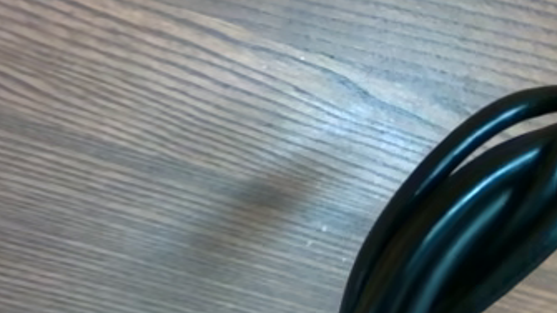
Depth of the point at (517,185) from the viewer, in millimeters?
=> 72 mm
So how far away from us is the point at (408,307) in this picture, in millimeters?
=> 73 mm
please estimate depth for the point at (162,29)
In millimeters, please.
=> 284 mm
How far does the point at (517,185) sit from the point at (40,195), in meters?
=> 0.252 m
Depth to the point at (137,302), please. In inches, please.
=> 10.9 in
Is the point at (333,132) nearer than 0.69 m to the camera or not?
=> yes
